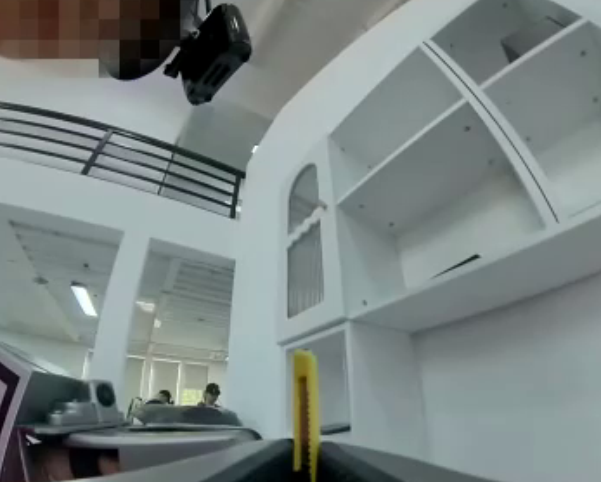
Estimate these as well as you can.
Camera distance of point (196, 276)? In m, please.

2.49

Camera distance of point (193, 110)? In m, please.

3.27

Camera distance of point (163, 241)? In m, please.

1.90

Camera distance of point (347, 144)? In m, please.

0.84

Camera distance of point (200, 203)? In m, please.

2.59

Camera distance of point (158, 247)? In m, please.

1.95

